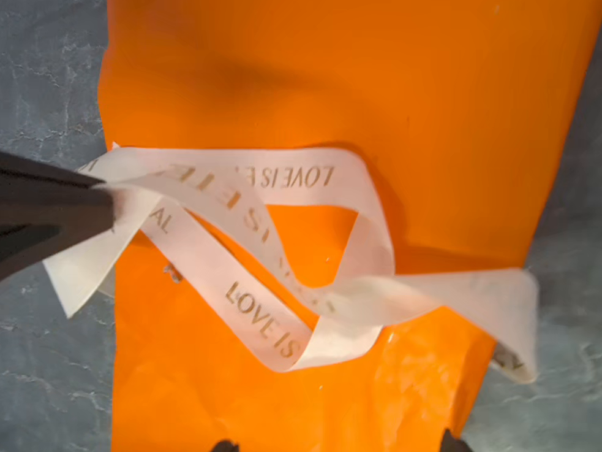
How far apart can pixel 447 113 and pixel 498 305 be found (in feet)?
0.230

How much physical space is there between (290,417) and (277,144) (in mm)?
122

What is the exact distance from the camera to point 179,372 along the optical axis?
8.79 inches

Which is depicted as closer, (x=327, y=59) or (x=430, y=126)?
(x=430, y=126)

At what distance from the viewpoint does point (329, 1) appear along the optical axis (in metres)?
0.180

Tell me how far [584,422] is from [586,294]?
0.050m

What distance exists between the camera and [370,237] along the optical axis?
168mm

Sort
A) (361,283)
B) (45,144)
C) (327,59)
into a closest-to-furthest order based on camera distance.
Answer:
(361,283)
(327,59)
(45,144)

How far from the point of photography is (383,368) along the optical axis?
0.171 m

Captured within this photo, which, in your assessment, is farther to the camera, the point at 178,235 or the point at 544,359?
the point at 178,235

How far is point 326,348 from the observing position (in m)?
0.171

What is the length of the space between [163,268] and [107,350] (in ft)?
0.403

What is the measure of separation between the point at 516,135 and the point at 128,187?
0.137 meters

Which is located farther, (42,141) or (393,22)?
(42,141)

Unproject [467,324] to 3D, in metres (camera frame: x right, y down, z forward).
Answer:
(0.065, 0.035, 0.153)

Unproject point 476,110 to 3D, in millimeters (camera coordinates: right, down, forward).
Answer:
(66, -41, 150)

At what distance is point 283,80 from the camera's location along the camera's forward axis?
0.197 m

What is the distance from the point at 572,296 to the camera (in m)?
0.165

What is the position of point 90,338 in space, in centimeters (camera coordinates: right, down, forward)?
(-15.7, 7.9, 32.8)

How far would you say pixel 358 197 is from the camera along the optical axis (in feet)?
0.564

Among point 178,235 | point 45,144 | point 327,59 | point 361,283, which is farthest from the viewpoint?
point 45,144

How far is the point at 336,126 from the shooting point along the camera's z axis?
184 mm
